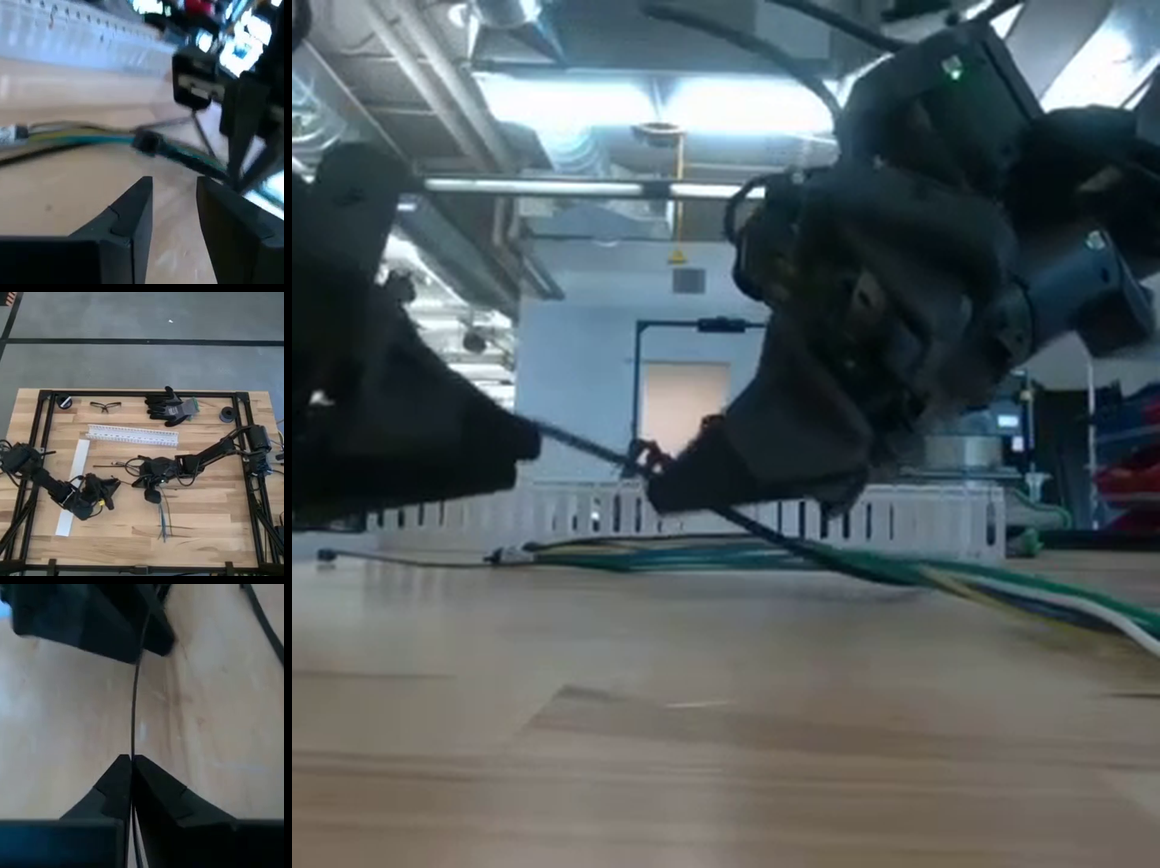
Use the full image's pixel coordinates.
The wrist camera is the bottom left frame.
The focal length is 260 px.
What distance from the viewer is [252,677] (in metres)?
0.161

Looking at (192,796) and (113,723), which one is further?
(113,723)

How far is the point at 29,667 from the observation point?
0.219m

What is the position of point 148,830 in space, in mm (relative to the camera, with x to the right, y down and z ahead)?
(2, 33, 83)

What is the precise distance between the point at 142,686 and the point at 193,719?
0.044 meters

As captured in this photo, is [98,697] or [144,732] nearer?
[144,732]

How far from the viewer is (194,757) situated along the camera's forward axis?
140 millimetres

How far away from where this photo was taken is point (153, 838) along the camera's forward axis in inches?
3.07

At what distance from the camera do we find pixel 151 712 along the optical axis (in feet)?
0.535

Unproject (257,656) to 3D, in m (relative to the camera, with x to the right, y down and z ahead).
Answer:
(0.072, -0.044, 0.170)

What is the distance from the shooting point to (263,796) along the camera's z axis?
0.122m

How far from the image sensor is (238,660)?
6.74 inches

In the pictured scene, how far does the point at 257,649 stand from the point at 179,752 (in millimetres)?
87

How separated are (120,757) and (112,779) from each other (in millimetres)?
23

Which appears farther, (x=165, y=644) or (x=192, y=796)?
(x=165, y=644)

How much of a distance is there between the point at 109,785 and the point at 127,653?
7.9 cm

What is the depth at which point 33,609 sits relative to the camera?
0.132 m

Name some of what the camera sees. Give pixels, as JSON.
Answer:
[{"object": "thin black ziptie strand", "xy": [135, 686]}]
